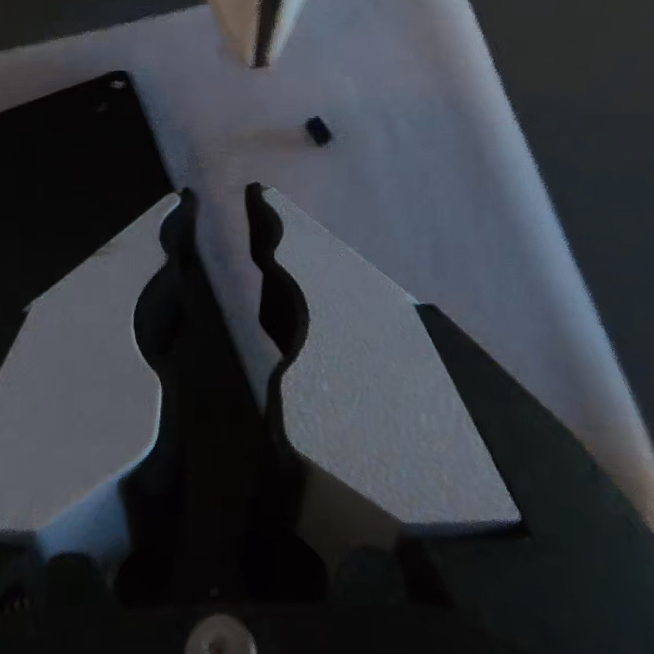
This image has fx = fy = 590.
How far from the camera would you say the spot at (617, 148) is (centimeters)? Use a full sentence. The camera's distance to the spot at (617, 148) comes out to 20.8 cm.
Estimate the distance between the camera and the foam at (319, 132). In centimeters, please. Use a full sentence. In this image, the depth of the foam at (319, 132) is roughly 18.8 cm.
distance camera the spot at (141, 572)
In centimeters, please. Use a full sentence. The spot at (141, 572) is at a depth of 16.1 cm.
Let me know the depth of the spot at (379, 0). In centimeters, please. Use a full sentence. The camera's distance to the spot at (379, 0) comes out to 20.3 cm.
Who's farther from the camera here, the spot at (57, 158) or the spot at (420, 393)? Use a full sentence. Comparing the spot at (57, 158) with the spot at (420, 393), the object at greater depth is the spot at (57, 158).
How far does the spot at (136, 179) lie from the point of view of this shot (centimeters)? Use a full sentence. The spot at (136, 179) is at a depth of 17.6 cm.
